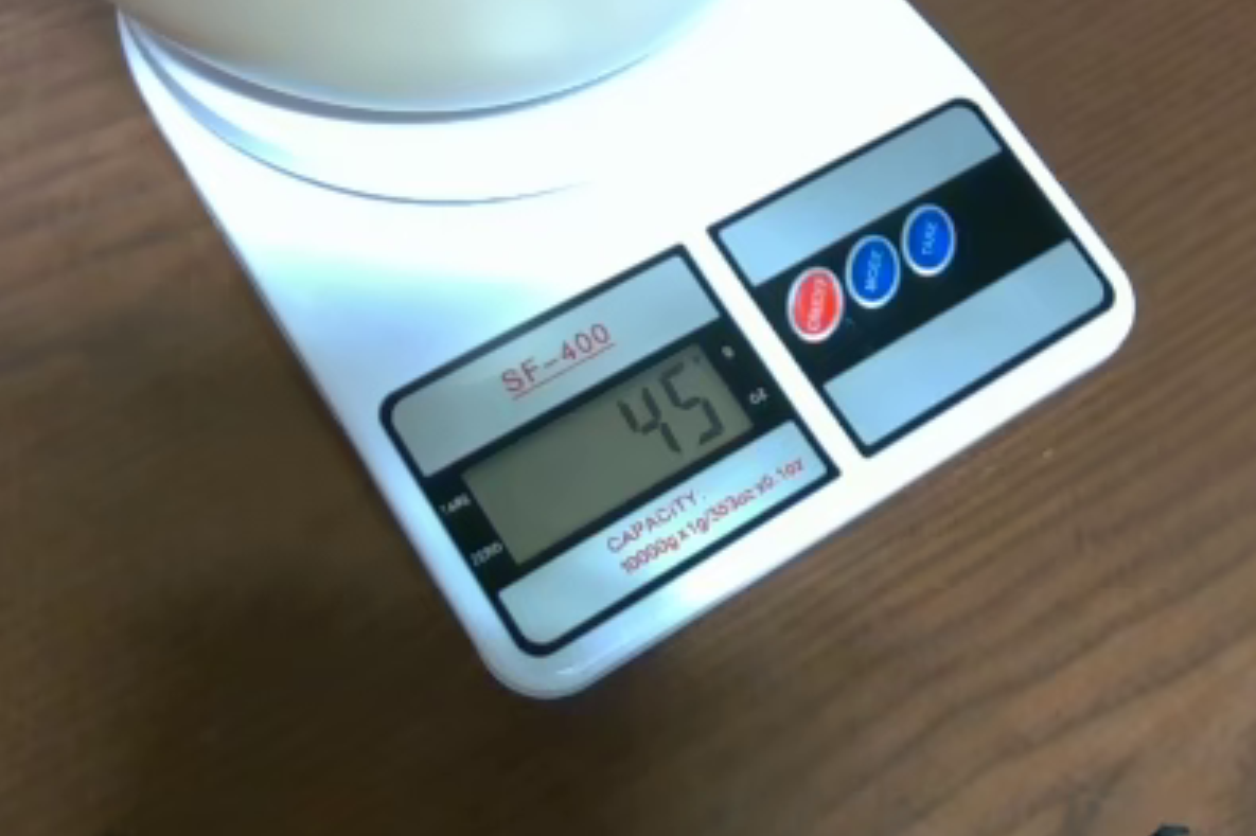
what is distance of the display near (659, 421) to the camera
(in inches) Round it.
The camera is 8 inches from the display near (659, 421).
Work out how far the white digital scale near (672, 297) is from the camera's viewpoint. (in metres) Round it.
0.20 metres or so.
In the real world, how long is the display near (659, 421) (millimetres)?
51 millimetres or so.
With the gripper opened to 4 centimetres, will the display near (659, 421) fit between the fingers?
Yep.
